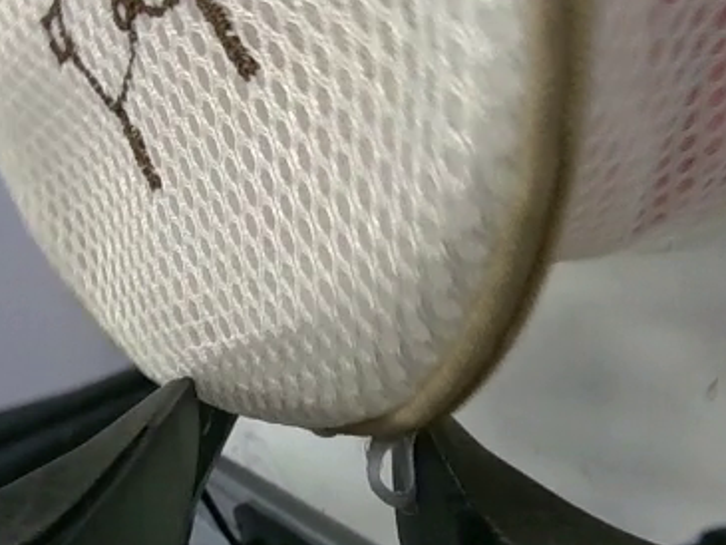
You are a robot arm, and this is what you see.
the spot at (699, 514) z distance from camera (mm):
204
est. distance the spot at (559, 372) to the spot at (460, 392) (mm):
139
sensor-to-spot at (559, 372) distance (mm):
236
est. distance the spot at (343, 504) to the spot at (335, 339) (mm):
317
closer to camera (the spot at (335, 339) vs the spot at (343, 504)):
spot at (335, 339)
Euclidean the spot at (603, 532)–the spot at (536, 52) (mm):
48
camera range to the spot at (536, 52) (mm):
78
